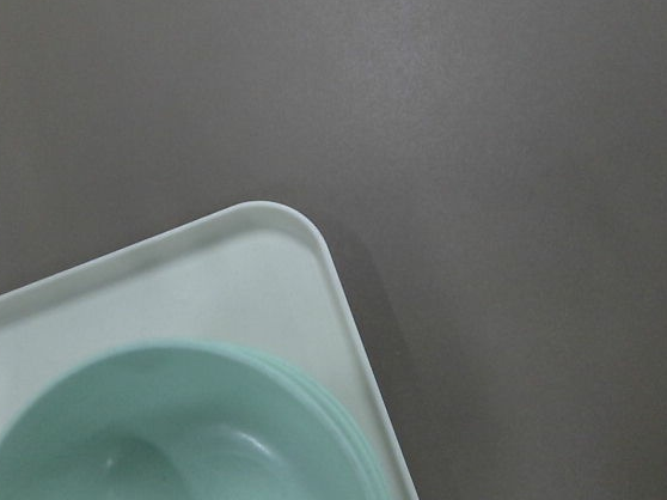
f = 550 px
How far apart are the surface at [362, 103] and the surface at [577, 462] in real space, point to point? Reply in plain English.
Straight-line distance, the surface at [362, 103] to the surface at [577, 462]: 19 cm.

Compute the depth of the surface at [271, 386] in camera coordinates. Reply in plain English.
Looking through the camera, the surface at [271, 386] is about 21 cm away.

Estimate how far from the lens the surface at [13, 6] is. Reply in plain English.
In this image, the depth of the surface at [13, 6] is roughly 31 cm.

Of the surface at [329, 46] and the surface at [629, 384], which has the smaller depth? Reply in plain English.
Of the surface at [329, 46] and the surface at [629, 384], the one in front from the camera's view is the surface at [629, 384].

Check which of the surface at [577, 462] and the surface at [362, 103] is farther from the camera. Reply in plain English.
Depth comparison of the surface at [577, 462] and the surface at [362, 103]: the farther is the surface at [362, 103].

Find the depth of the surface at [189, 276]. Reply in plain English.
Along the camera's viewing axis, the surface at [189, 276] is 26 cm out.

